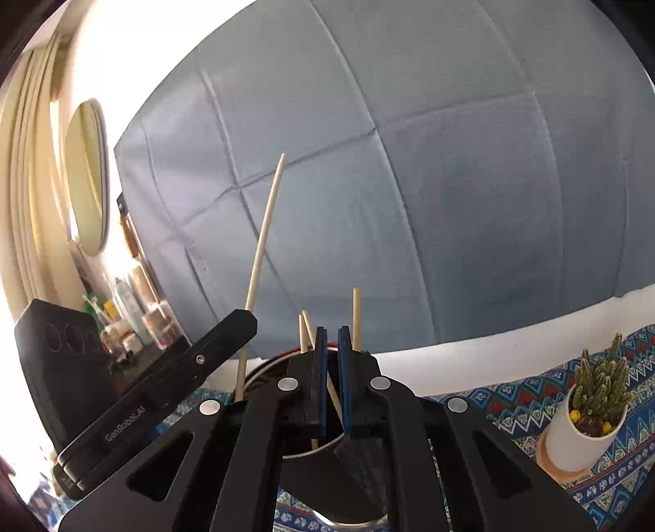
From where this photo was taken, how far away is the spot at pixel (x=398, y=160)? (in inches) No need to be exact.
Maybe 10 inches.
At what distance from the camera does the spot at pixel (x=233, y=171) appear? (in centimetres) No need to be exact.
It's about 33 centimetres away.
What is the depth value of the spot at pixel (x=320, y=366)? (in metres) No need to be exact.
The camera is 0.09 metres from the spot at pixel (x=320, y=366).
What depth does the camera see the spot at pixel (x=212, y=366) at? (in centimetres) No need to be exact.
Roughly 12 centimetres.
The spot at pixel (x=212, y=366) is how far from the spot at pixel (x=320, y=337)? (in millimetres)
~61 millimetres
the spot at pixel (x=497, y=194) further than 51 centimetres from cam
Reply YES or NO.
NO
